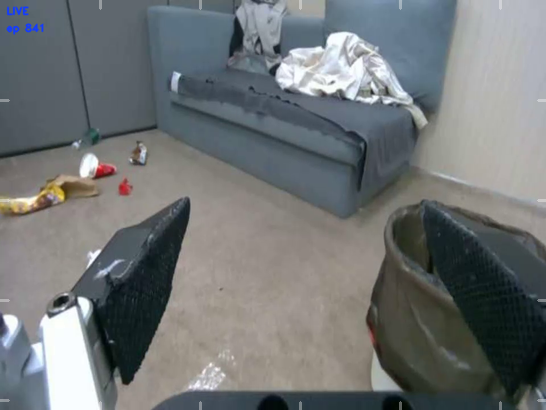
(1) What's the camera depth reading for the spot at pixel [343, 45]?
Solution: around 124.5 cm
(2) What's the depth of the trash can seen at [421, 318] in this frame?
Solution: around 38.9 cm
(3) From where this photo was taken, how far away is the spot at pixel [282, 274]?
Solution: around 77.9 cm
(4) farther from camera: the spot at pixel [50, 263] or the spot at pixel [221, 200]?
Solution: the spot at pixel [221, 200]
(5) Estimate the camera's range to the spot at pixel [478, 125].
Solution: around 131.7 cm
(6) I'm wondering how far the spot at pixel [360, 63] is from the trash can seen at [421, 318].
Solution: around 106.5 cm
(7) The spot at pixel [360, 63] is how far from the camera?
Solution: around 125.1 cm
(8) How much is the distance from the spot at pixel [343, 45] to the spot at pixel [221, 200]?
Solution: around 75.0 cm
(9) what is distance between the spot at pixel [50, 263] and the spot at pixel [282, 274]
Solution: around 62.8 cm
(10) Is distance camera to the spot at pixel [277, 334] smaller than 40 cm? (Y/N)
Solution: N
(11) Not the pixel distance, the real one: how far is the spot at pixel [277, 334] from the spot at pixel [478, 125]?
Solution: around 129.5 cm
